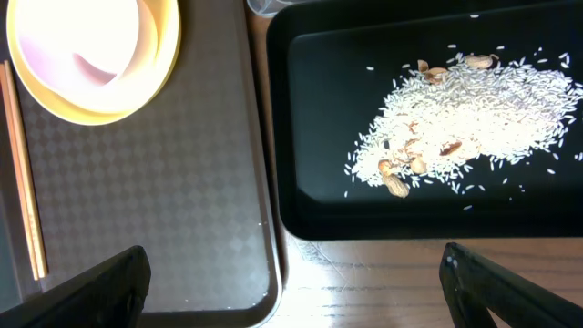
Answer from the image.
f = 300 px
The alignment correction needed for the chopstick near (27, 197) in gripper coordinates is 292 millimeters left and 99 millimeters down.
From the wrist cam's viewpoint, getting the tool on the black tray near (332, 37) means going up.
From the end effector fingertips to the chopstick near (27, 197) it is 371 millimeters.
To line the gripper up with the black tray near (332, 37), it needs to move 38 millimeters right.
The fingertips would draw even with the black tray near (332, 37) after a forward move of 212 millimeters.
